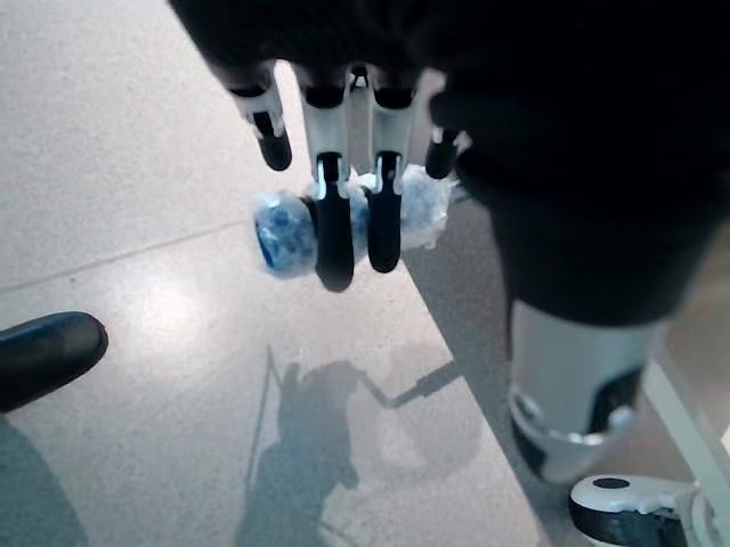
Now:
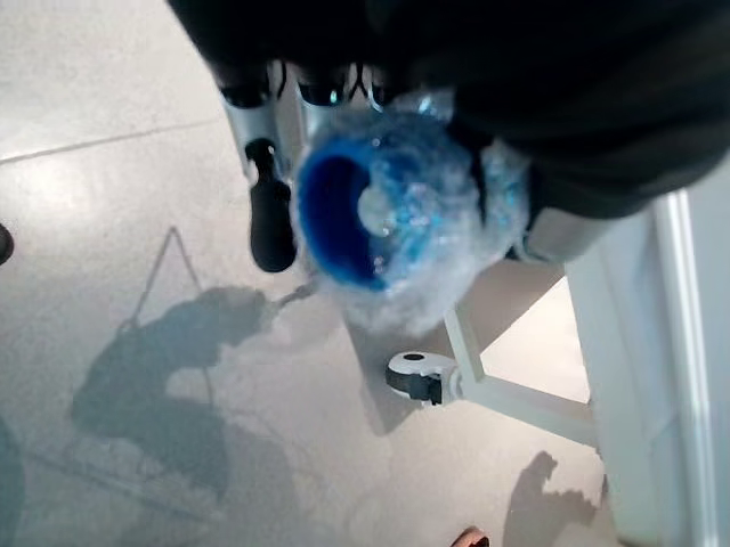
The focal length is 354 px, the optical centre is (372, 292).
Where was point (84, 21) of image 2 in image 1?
[192, 131]
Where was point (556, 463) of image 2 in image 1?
out of view
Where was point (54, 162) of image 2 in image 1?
[155, 253]
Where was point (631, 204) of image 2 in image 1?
on the gripper
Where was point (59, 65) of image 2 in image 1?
[168, 168]
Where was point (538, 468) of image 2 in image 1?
out of view
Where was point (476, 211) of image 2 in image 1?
moved
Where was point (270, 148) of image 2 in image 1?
moved
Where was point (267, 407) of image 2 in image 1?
out of view
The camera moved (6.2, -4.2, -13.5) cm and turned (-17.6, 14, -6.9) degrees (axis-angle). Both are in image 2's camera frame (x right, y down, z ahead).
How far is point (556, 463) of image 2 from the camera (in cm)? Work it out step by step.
In image 1: out of view, so can't triangulate
Depth ≈ 107.2 cm
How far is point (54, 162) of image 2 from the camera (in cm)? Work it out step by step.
In image 1: (155, 253)
Lens distortion: small
Without the rotation = (155, 253) rotated by (17.6, -14, 6.9) degrees = (-9, 68)
Parallax in y = 68 - 162 = -94 px
Pixels from centre = 68 - 292 = -224 px
Depth = (focal length × move down - pixels from centre × move ahead) / parallax = (354 × (-4.2) - (-224) × (-13.5)) / (-94) = (-1486.8 - 3024) / (-94) = -4510.8 / (-94) = 48.0 cm
